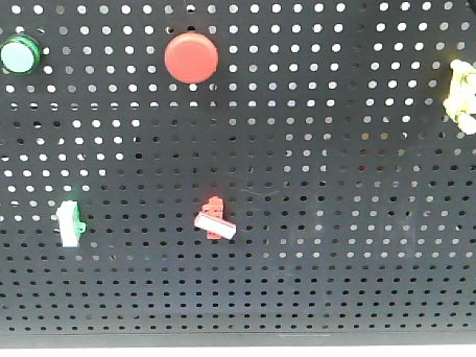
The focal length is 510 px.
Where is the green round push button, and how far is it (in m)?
(19, 54), 0.378 m
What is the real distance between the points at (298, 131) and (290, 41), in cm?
7.8
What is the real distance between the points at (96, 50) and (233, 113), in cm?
11.7
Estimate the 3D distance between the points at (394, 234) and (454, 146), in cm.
9.9
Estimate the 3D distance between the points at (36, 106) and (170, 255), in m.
0.184
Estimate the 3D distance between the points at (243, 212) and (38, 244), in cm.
19.4
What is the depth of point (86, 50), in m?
0.389
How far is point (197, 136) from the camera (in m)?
0.425
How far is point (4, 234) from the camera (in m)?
0.470
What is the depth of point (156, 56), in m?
0.393
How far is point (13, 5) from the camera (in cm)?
37.5
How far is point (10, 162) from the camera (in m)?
0.435
